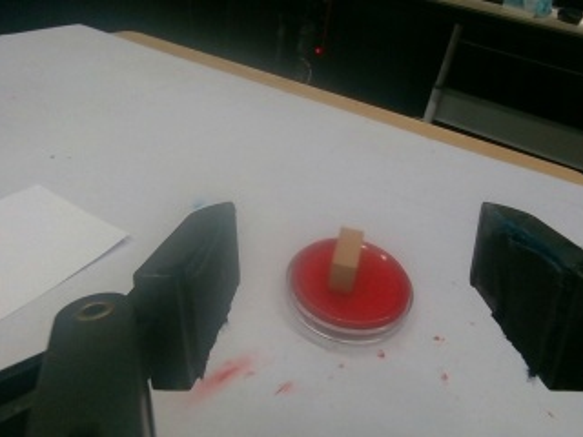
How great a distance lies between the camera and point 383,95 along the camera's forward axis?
178.3 cm

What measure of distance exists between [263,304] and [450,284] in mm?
132

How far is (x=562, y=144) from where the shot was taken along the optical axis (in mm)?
1442

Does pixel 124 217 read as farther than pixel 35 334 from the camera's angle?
Yes

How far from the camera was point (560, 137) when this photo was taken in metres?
1.436

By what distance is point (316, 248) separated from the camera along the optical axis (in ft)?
0.870

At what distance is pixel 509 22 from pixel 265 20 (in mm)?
936

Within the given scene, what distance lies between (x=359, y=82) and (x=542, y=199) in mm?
1574

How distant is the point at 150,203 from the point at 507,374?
269 mm

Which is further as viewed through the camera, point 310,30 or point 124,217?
point 310,30

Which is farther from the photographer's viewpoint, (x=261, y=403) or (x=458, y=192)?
(x=458, y=192)

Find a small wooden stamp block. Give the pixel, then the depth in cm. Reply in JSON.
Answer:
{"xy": [347, 261], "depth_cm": 22.4}

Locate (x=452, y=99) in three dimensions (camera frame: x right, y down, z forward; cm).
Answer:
(66.6, -49.2, 157.7)

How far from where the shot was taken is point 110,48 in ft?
1.932

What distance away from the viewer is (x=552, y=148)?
1466 millimetres

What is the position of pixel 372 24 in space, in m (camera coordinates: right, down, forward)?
(0.349, -0.830, 1.663)

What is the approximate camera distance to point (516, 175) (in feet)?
1.343

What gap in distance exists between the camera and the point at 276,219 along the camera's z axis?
1.017 feet
